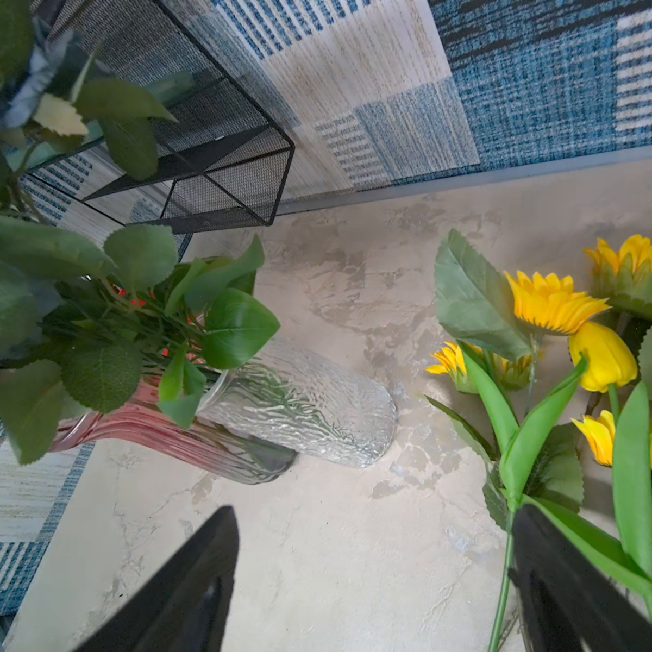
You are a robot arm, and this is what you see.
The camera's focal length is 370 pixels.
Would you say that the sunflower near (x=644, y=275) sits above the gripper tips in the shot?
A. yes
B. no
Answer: A. yes
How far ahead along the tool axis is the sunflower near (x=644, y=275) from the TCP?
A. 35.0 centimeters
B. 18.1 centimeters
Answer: B. 18.1 centimeters
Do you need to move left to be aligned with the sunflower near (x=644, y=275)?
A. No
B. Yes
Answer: A. No
